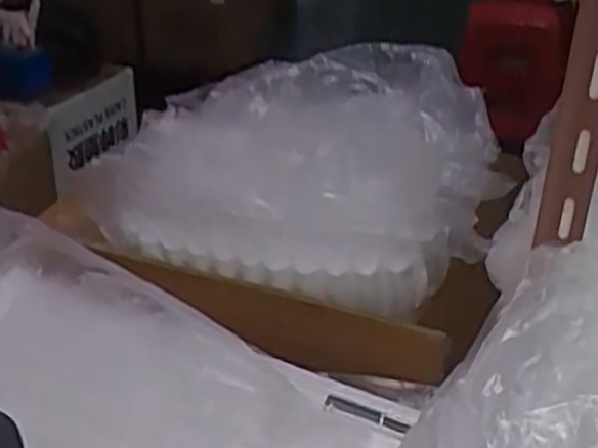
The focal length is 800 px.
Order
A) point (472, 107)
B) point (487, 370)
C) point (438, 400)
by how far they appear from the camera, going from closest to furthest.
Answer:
point (487, 370) < point (438, 400) < point (472, 107)

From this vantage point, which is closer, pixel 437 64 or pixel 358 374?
pixel 358 374

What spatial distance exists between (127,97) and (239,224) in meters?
1.660

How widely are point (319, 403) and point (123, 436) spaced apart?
151 mm

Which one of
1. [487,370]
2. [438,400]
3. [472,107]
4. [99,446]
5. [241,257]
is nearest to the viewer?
[487,370]

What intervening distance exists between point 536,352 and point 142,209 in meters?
0.464

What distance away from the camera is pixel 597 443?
0.374 m

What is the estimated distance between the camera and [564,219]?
0.529 meters

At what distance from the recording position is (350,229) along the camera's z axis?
0.716 meters

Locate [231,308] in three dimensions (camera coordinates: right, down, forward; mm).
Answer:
(-62, 78, 744)

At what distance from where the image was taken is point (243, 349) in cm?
64.3

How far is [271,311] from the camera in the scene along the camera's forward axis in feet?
2.411

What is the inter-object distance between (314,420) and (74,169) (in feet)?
5.647

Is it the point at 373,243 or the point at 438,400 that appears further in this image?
the point at 373,243

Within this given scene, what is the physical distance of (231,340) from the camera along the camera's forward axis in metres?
0.649

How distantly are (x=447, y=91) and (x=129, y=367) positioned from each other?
1.450 feet

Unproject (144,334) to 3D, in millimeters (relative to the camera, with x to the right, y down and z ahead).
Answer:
(-122, 88, 643)

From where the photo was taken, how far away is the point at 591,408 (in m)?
0.384

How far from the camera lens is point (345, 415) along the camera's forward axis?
2.060 feet

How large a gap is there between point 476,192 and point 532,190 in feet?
0.989

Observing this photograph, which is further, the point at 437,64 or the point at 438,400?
the point at 437,64

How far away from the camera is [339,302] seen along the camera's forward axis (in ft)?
2.442

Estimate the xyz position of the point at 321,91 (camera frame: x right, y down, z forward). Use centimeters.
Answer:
(2.3, -13.8, 83.2)
